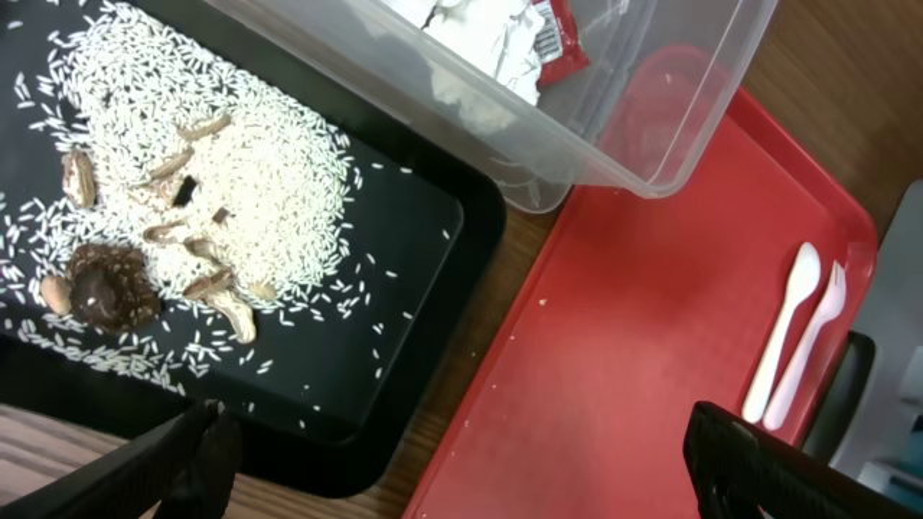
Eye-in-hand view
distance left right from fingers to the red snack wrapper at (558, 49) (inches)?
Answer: 2.3 inches to the right, approximately.
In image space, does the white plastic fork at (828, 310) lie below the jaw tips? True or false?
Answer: False.
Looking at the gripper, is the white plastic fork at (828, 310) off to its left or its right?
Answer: Hmm, right.
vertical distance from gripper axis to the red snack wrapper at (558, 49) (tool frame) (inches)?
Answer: Approximately 2.5 inches up.
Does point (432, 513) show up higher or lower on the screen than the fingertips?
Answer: Point (432, 513) is lower in the image.
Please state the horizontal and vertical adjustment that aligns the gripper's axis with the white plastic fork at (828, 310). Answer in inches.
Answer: The gripper should go 12.4 inches to the right and 5.6 inches down.
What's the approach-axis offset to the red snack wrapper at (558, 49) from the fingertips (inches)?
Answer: About 9.5 inches along the axis.
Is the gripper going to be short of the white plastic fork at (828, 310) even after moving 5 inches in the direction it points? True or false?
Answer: true
